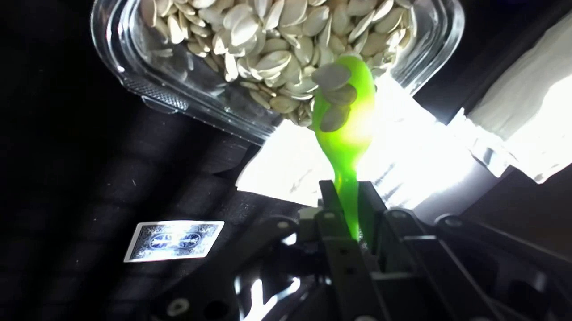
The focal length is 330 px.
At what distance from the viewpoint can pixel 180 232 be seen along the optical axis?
1.154 ft

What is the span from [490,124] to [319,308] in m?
0.304

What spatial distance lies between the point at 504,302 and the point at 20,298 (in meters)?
0.400

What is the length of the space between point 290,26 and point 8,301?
0.361 meters

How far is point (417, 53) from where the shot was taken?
23.9 centimetres

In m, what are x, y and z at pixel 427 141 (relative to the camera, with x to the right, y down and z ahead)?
(0.168, -0.027, 0.397)

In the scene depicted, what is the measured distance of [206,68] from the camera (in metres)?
0.203

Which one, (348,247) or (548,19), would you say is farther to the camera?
(548,19)

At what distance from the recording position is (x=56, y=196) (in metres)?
0.256

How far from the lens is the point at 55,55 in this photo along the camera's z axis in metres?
0.190

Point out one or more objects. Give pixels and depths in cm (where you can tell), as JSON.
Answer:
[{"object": "green spoon", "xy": [344, 149], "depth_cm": 14.4}, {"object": "playing card", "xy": [174, 241], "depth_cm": 35.8}, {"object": "clear container", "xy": [174, 101]}, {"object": "white napkin", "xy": [279, 169], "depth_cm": 32.4}]

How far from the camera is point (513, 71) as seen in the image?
11.89 inches

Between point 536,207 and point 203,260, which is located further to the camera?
point 536,207

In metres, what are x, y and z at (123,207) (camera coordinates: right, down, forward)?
(-0.148, 0.040, 0.293)

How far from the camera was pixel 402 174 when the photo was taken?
43.3 centimetres

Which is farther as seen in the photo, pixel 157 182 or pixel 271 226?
pixel 157 182

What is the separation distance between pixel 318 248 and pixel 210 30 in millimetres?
134

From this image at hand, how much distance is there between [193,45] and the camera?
0.186 m
